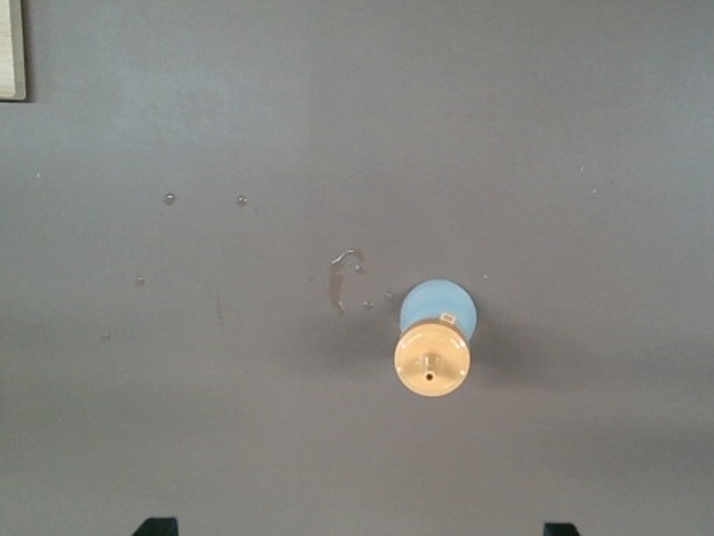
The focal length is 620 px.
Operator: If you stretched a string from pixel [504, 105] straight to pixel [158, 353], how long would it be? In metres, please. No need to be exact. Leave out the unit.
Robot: 0.41
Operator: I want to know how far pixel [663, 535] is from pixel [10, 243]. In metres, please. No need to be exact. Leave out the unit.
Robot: 0.71
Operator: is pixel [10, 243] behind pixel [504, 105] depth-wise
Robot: yep
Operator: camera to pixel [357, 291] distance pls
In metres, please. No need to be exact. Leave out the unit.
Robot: 0.59
